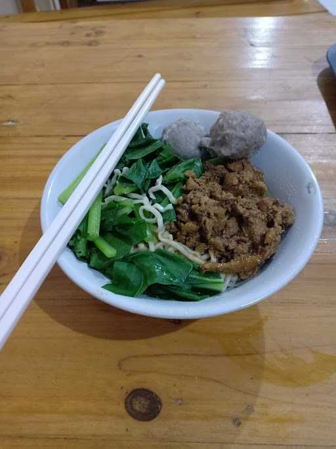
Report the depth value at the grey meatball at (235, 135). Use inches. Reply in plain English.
The distance from the camera to the grey meatball at (235, 135) is 15.8 inches.

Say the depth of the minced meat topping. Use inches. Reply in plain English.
The camera sees the minced meat topping at a depth of 15.7 inches.

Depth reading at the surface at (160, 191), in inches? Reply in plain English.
The surface at (160, 191) is at a depth of 16.3 inches.

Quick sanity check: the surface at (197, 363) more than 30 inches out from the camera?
no

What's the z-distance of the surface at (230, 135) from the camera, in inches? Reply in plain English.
The range from the camera to the surface at (230, 135) is 15.8 inches.

